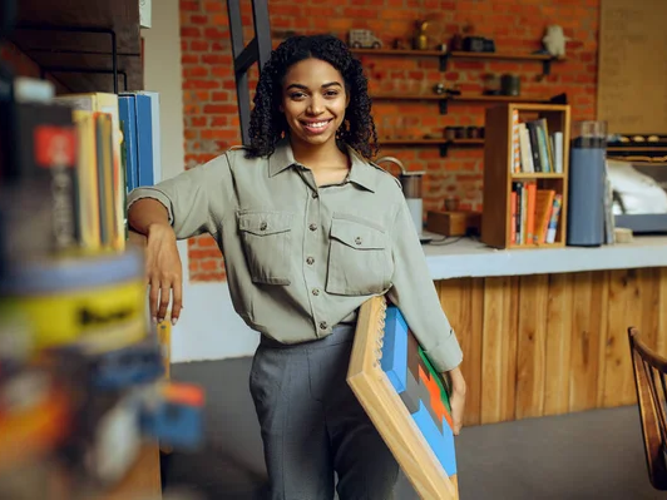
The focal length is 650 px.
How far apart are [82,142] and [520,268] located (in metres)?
2.43

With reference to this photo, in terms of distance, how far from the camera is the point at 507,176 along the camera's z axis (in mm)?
2574

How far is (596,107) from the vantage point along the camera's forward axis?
4636 millimetres

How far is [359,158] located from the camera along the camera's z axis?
1.33 meters

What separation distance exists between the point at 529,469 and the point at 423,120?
2.62 m

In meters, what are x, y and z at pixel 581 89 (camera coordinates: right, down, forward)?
(1.77, -1.15, 4.61)

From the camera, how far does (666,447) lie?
1523 millimetres

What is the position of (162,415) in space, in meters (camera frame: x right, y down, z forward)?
(-0.08, 0.07, 0.29)

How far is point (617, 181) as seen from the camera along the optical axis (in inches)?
116

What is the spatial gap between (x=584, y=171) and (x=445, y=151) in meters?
1.83

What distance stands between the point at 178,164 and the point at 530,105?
2.12 m

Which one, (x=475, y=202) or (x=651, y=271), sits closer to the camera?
(x=651, y=271)

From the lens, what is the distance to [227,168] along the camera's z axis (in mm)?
1278

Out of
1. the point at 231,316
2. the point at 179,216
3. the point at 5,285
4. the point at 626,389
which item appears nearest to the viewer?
the point at 5,285

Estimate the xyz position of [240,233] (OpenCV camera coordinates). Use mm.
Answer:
(-182, -32, 1269)

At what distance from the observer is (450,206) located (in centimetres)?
314

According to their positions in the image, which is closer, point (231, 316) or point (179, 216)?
point (179, 216)

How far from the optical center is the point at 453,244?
2738 millimetres

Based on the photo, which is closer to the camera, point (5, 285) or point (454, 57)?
point (5, 285)

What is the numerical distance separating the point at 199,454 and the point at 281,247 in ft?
4.56

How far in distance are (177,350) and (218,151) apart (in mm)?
1204

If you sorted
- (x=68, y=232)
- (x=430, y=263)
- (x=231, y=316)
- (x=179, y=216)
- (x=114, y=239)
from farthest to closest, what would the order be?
(x=231, y=316), (x=430, y=263), (x=179, y=216), (x=114, y=239), (x=68, y=232)

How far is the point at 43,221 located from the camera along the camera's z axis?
10.1 inches
